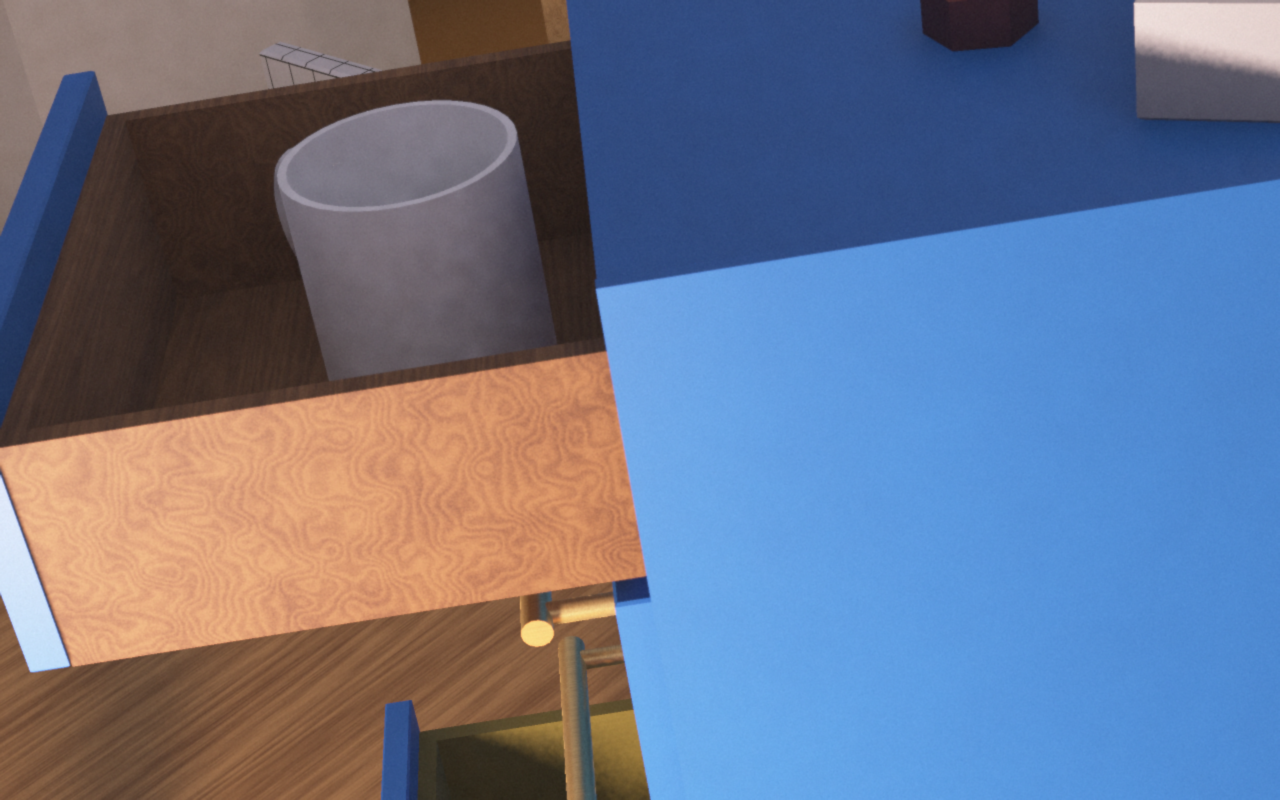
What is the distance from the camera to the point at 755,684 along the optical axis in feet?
2.177

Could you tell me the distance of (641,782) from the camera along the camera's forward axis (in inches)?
38.85

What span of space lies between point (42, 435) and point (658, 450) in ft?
0.574

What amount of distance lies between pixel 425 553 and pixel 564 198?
0.743 ft

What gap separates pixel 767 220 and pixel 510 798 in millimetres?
454

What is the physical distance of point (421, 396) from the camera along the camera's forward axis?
613mm

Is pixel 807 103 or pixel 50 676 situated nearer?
pixel 807 103

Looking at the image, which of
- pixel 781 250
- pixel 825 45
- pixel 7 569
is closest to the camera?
pixel 781 250

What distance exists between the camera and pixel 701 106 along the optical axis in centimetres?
67.8

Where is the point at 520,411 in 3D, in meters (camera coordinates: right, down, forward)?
(-0.034, 0.003, 0.618)

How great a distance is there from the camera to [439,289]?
700mm

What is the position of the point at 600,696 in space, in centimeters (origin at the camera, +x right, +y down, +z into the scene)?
(-2.3, 17.4, 127.2)

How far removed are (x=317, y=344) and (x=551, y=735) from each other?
0.840ft

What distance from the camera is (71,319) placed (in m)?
0.685

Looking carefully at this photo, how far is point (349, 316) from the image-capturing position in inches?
27.95

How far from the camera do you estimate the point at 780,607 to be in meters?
0.649

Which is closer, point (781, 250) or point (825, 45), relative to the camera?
point (781, 250)

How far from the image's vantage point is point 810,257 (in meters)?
0.587

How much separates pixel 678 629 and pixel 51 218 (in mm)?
249

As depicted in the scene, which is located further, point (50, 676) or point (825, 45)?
point (50, 676)

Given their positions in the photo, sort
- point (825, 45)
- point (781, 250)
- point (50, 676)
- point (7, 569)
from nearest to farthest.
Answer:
point (781, 250), point (7, 569), point (825, 45), point (50, 676)

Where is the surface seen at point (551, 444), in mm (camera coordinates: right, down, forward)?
(-26, 13, 625)

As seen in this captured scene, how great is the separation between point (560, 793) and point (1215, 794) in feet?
1.201
